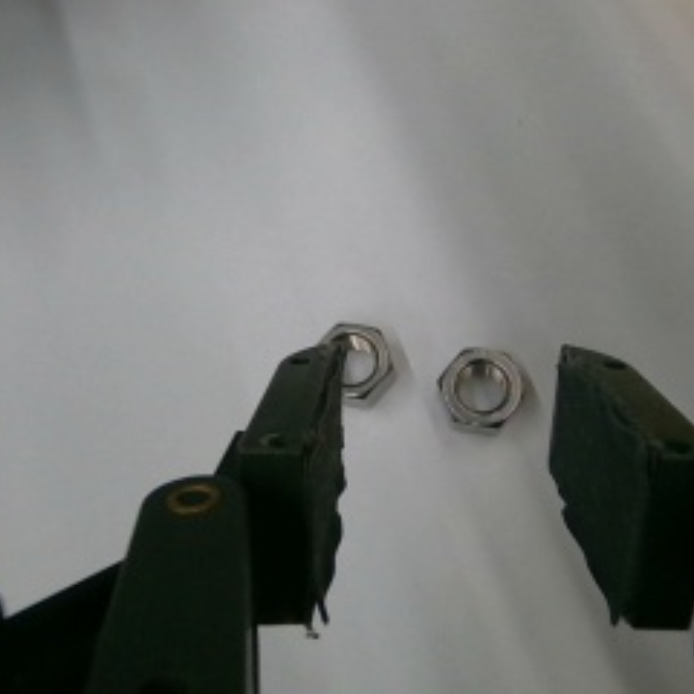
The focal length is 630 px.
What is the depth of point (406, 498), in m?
0.17
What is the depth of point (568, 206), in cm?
19.3
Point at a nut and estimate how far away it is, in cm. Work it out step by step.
Pixel: (478, 362)
Edges: (451, 418), (510, 359)
Span in pixels = √((510 − 451)² + (418 − 359)²) = 83 px
True span ≈ 2.3 cm
Depth = focal length × true span / span in pixels = 630 × 2.3 / 83 = 17.5 cm
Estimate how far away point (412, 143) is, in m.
0.20
